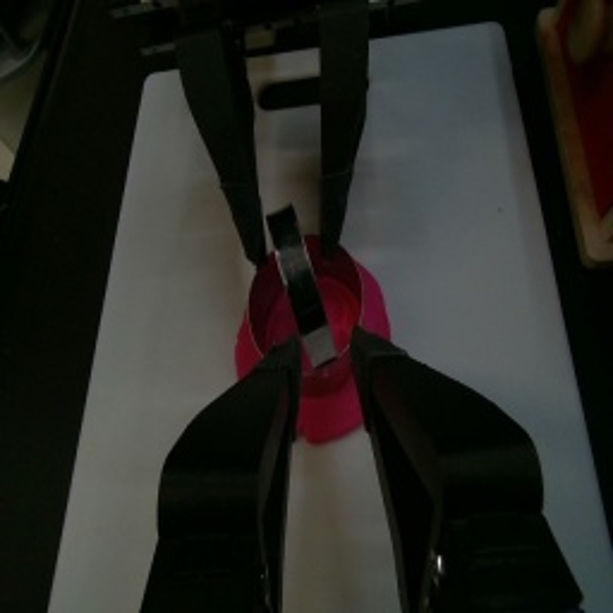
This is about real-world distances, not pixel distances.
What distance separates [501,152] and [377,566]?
193 mm

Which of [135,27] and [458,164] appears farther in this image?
[135,27]

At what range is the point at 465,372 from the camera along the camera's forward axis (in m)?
0.189

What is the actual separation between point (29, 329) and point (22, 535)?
0.098 m

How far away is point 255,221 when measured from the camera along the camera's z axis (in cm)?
17.7

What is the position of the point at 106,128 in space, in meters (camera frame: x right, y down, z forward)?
(-0.160, -0.109, 0.300)

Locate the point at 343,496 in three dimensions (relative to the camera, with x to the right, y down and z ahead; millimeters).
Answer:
(19, 68, 180)

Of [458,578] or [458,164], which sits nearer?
[458,578]

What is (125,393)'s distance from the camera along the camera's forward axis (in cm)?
21.8

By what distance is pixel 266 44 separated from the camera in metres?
0.300

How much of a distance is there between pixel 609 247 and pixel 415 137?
11.7cm

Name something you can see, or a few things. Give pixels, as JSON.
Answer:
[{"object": "cutter", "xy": [298, 288]}]

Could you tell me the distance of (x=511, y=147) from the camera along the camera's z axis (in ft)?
0.754

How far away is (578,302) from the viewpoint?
0.630 feet

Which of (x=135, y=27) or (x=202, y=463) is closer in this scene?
(x=202, y=463)

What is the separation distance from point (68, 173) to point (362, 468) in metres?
0.275

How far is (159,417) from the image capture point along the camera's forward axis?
8.24 inches

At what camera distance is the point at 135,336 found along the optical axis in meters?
0.230
